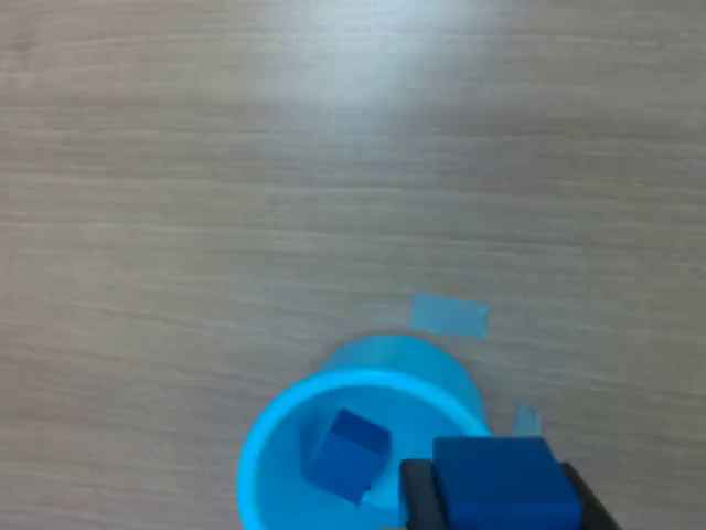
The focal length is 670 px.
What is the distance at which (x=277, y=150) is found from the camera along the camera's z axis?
29.9 centimetres

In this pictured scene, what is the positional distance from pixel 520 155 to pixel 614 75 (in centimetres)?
4.6

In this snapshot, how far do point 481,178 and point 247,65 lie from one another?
11.2 cm

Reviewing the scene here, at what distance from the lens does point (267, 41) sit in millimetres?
291

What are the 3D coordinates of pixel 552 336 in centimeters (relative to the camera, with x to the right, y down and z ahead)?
(8.7, 3.0, 29.4)

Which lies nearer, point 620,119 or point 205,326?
point 620,119

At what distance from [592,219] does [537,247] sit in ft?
0.081

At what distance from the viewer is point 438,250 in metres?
0.295

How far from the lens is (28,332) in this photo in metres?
0.339

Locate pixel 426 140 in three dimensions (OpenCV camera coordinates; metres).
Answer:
(0.032, -0.054, 0.287)

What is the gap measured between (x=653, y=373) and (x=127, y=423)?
248mm

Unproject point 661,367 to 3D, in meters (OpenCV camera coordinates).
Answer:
(0.131, 0.042, 0.289)

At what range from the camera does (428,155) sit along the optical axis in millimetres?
288

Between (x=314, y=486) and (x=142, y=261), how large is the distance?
132 mm

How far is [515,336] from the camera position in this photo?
297mm

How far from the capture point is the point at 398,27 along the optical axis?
0.280m

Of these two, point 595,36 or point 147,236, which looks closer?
point 595,36

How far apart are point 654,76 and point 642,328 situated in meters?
0.102

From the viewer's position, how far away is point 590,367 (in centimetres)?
29.4

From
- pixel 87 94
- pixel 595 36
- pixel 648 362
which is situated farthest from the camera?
pixel 87 94

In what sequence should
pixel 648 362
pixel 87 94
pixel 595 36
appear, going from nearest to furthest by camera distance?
pixel 595 36, pixel 648 362, pixel 87 94

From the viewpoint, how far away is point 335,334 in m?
0.311

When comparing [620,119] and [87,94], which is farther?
[87,94]
